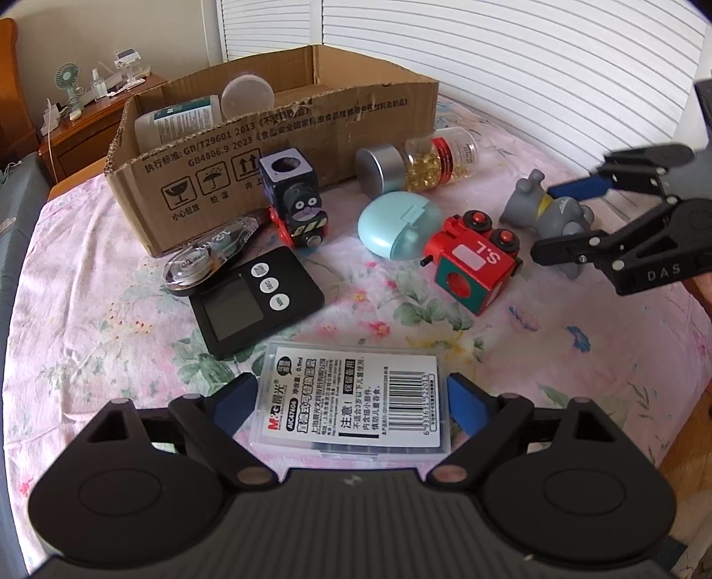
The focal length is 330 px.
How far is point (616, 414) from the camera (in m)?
0.138
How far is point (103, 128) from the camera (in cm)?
70.3
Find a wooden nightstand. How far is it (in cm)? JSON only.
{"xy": [94, 120], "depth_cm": 66.2}
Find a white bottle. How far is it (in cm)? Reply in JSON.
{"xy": [178, 120], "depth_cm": 23.6}
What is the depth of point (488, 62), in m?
0.394
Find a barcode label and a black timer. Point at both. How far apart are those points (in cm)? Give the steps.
Barcode label: at (352, 401), depth ≈ 14.5 cm
Black timer: at (258, 303), depth ≈ 17.6 cm
Difference across the image ≈ 6.7 cm
Depth difference = 17.6 - 14.5 = 3.1 cm
Total distance = √(difference across the image² + depth difference²) = √(6.7² + 3.1²) = 7.4 cm
